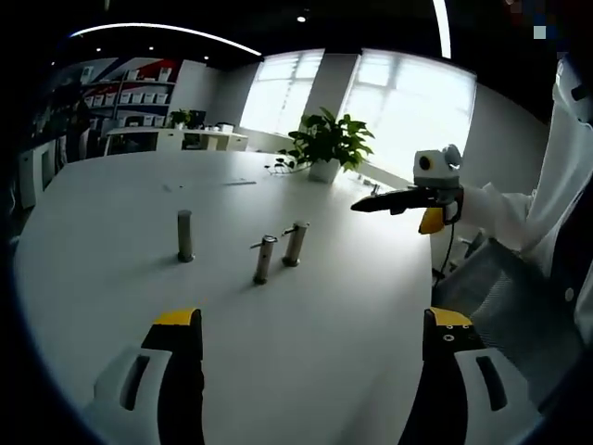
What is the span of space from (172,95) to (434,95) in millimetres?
5432

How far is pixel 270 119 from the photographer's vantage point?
3325mm

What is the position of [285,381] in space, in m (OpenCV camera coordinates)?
(-0.020, 0.133, 0.130)

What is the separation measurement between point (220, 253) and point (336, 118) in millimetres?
2804

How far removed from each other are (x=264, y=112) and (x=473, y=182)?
3.714 metres

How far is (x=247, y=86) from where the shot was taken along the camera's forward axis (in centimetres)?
347.2

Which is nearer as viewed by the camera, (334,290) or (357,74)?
(334,290)

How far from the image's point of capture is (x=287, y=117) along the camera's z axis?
3.090 metres

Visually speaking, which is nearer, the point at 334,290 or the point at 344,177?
the point at 334,290

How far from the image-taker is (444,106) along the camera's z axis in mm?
1684

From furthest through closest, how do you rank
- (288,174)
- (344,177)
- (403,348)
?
(344,177), (288,174), (403,348)

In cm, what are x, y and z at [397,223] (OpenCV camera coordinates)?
(32.3, -1.0, 67.4)

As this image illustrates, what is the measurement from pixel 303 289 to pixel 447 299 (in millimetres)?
271

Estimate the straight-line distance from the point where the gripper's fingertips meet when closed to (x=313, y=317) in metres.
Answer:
0.103

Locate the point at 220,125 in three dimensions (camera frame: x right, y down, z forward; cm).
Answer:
(-175.7, -198.9, 322.3)

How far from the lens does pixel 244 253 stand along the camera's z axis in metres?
0.276

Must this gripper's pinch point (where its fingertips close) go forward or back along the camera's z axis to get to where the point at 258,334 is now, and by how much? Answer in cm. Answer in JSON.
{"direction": "forward", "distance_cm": 5.2}

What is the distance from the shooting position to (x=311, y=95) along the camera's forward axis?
8.638 ft

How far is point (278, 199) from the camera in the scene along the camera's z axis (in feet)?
1.716

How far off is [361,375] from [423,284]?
265mm

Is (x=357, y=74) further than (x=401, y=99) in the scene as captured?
Yes

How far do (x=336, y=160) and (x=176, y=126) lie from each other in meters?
2.991

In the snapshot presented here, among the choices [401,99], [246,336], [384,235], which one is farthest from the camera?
[401,99]

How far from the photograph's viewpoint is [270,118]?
10.887 ft

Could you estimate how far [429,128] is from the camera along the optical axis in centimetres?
189.1

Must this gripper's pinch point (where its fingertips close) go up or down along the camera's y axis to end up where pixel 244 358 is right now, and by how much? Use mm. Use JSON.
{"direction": "down", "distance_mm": 58}

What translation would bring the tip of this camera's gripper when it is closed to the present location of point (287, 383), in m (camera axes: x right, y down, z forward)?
(-0.022, 0.075, 0.013)
